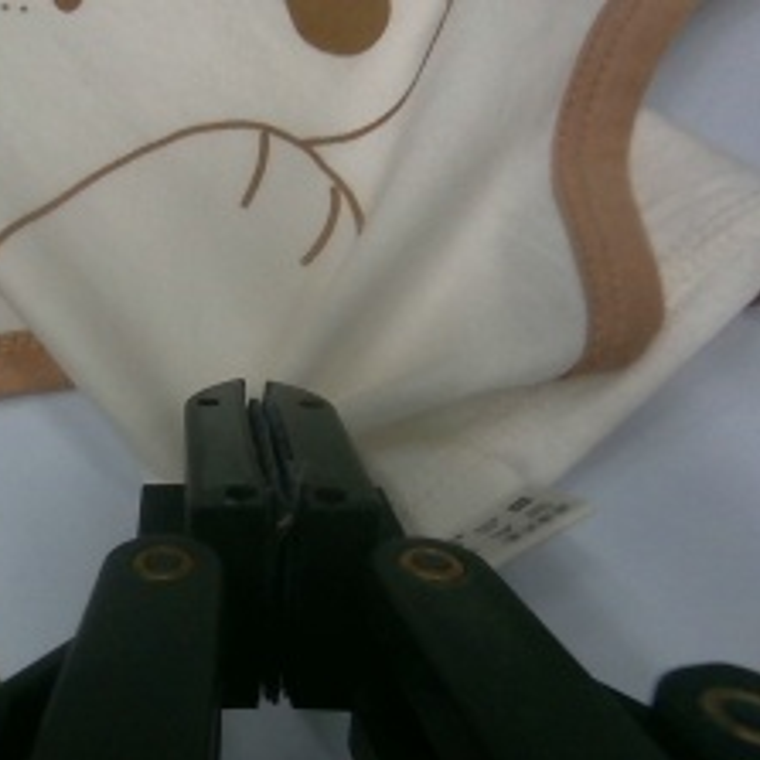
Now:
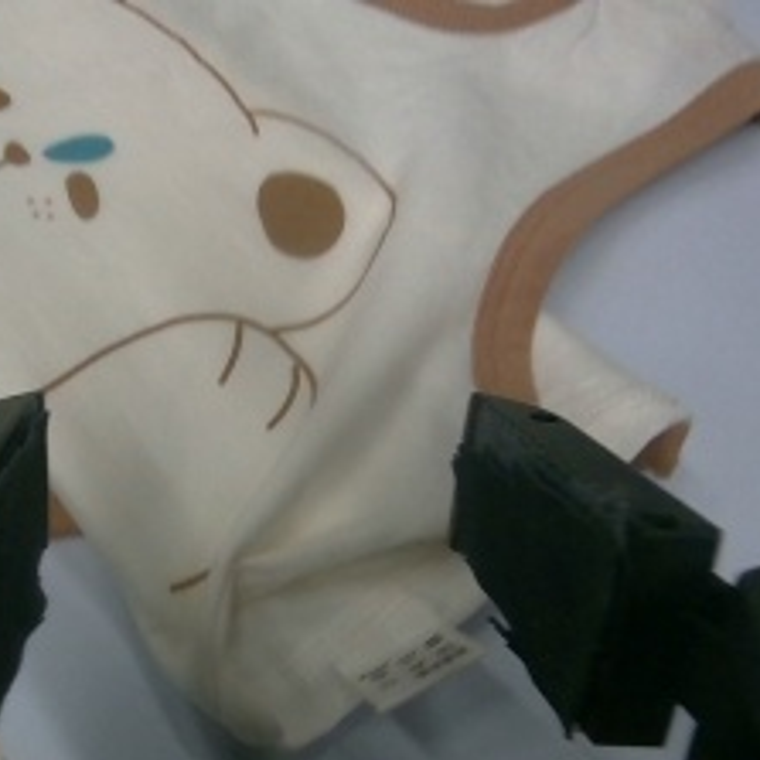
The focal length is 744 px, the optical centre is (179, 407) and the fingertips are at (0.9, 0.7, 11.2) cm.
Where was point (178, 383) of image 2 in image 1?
[191, 208]
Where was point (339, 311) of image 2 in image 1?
[389, 117]
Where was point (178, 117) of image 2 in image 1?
out of view
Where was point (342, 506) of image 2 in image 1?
[397, 352]
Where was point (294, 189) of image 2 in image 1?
out of view
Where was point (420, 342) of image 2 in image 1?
[493, 147]
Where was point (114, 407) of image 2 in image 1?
[111, 241]
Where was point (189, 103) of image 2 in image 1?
out of view
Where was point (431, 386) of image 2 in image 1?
[506, 201]
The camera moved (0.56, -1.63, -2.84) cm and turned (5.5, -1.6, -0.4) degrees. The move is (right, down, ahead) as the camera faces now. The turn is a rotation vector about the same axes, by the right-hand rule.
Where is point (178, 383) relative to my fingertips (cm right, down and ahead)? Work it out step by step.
Match in image 1: (191, 208)
Lens distortion: small
Without the rotation = (191, 208) rotated by (-5.5, 1.6, 0.4) degrees = (212, 283)
Shift in y = 283 - 383 = -100 px
Pixels from centre = 283 - 407 = -124 px
Depth = (focal length · move down - pixels from centre · move ahead) / shift = (744 · (-1.63) - (-124) · (-2.84)) / (-100) = (-1212.72 - 352.16) / (-100) = -1564.88 / (-100) = 15.6 cm
Right of the camera = (x - centre x) · depth / focal length = (178 - 179) · 15.6 / 744 = 0.0 cm
Down from the camera = (y - centre y) · depth / focal length = (383 - 407) · 15.6 / 744 = -0.5 cm
From the fingertips = (right, down, depth) - fingertips = (0.0, -0.5, 15.6) - (0.9, 0.7, 11.2) = (-0.9, -1.2, 4.4) cm
Between the fingers? no
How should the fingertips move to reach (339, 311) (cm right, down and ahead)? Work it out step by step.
Match in image 1: (389, 117)
Lens distortion: small
Without the rotation = (389, 117) rotated by (-5.5, 1.6, 0.4) degrees = (406, 196)
Shift in y = 196 - 311 = -115 px
Pixels from centre = 196 - 407 = -211 px
Depth = (focal length · move down - pixels from centre · move ahead) / shift = (744 · (-1.63) - (-211) · (-2.84)) / (-115) = (-1212.72 - 599.24) / (-115) = -1811.96 / (-115) = 15.8 cm
Right of the camera = (x - centre x) · depth / focal length = (339 - 179) · 15.8 / 744 = 3.4 cm
Down from the camera = (y - centre y) · depth / focal length = (311 - 407) · 15.8 / 744 = -2.0 cm
From the fingertips = (right, down, depth) - fingertips = (3.4, -2.0, 15.8) - (0.9, 0.7, 11.2) = (2.5, -2.7, 4.6) cm
Between the fingers? no
